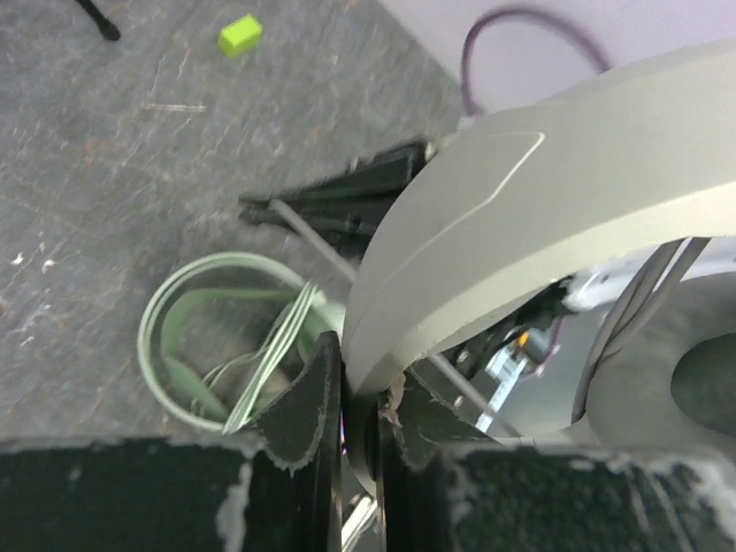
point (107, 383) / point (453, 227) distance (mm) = 464
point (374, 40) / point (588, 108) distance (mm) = 707
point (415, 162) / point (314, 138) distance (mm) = 348
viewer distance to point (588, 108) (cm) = 8
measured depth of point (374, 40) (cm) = 72
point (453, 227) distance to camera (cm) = 9
